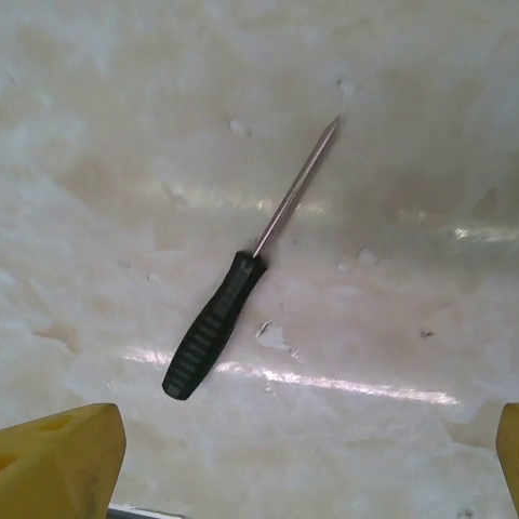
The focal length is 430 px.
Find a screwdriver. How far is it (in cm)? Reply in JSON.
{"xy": [203, 343], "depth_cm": 18.9}
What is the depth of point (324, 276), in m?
0.19
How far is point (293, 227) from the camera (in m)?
0.19
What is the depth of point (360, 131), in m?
0.18
